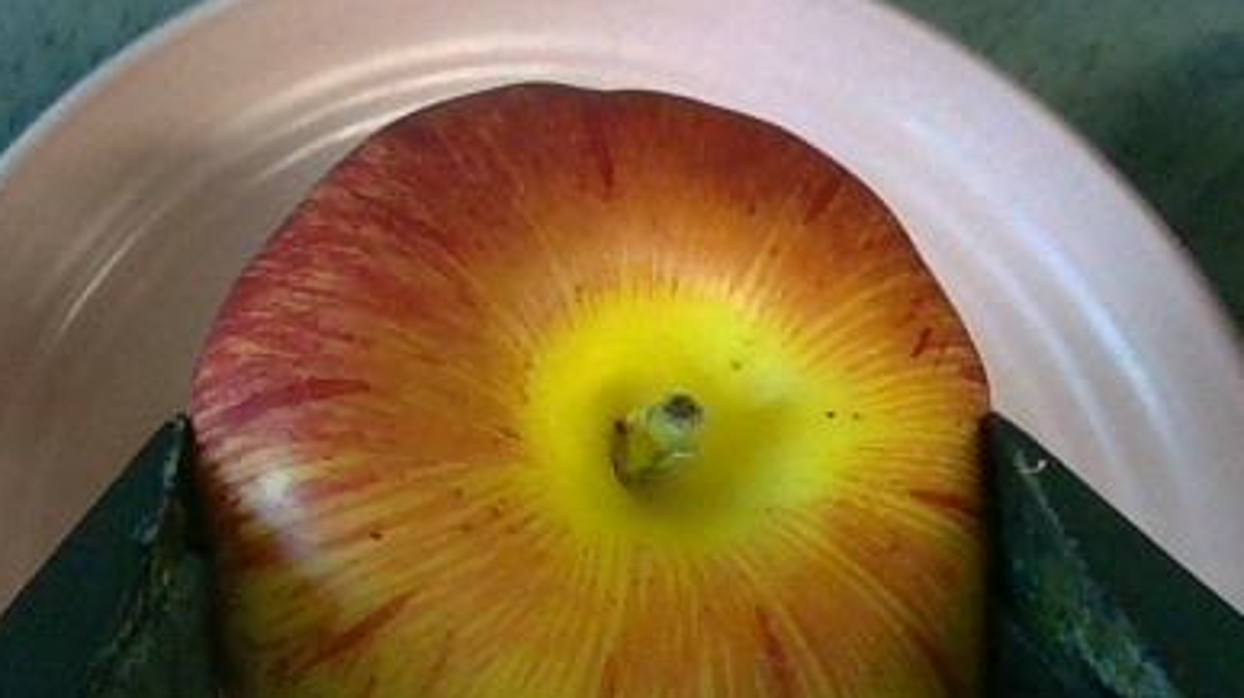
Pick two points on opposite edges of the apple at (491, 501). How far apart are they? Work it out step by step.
Real span: about 5.4 cm
Edge pixels: (204, 501), (982, 501)
Span in the image = 982 - 204 = 778 px
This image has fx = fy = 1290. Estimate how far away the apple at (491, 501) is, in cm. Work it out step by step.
Distance = focal length * real span / span in the image = 1290 * 5.4 / 778 = 9.0 cm
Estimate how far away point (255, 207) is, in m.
0.21
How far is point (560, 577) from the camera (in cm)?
8.3
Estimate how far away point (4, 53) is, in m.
0.24
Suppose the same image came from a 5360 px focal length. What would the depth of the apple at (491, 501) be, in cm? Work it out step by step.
Distance = focal length * real span / span in the image = 5360 * 5.4 / 778 = 37.2 cm
